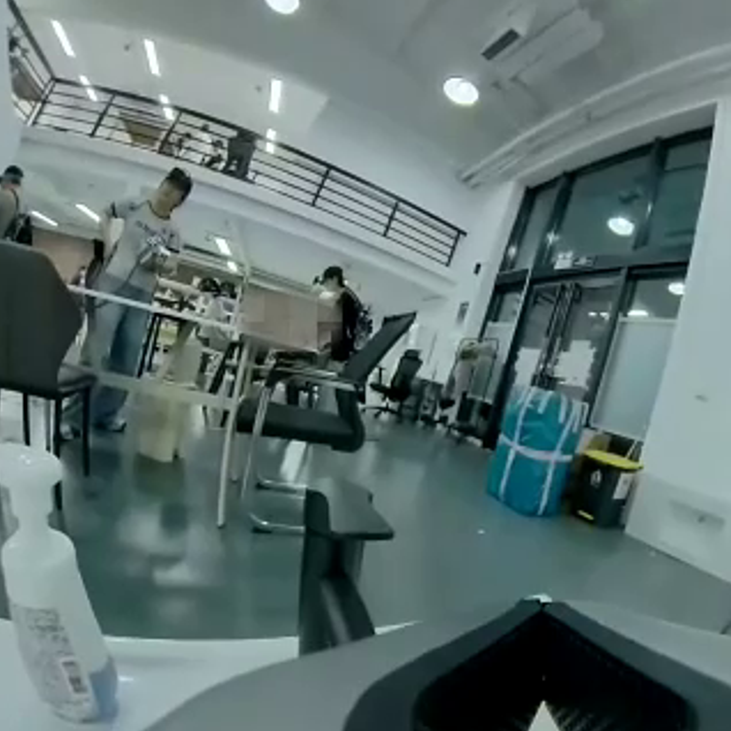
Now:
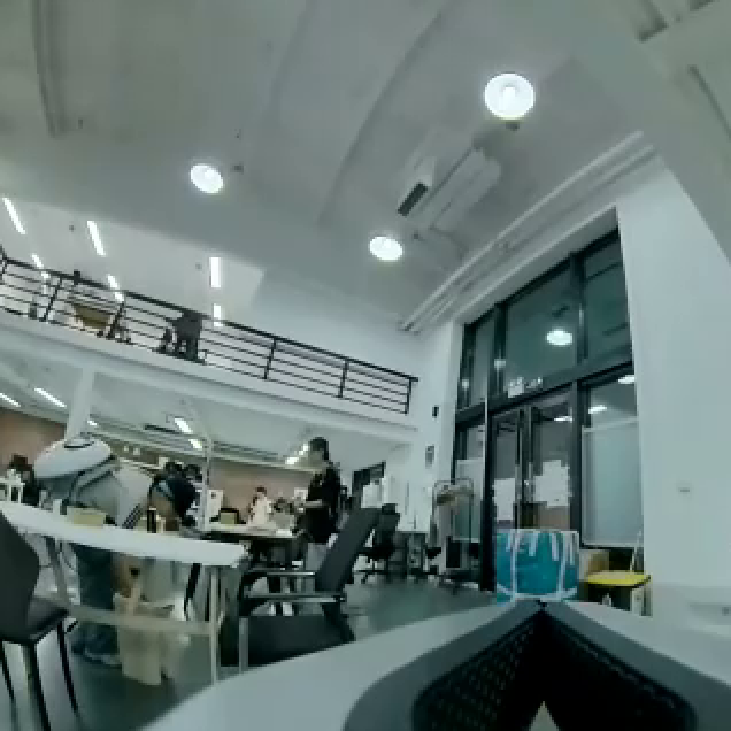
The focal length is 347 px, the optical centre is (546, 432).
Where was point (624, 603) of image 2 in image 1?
[611, 483]
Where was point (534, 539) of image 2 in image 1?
[545, 399]
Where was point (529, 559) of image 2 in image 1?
[536, 416]
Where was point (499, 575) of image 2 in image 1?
[504, 429]
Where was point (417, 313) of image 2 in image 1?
[479, 165]
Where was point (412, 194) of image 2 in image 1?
[501, 39]
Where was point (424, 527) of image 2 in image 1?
[442, 378]
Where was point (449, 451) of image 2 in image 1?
[482, 311]
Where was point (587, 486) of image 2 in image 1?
[608, 372]
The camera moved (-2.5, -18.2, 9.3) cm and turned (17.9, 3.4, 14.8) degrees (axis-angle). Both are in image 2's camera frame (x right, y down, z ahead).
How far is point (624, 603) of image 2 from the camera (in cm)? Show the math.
In image 1: (611, 483)
Lens distortion: too large to triangulate
Depth ≈ 236.9 cm
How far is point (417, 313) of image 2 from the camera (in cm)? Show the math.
In image 1: (479, 165)
Lens distortion: too large to triangulate
Depth ≈ 620.2 cm
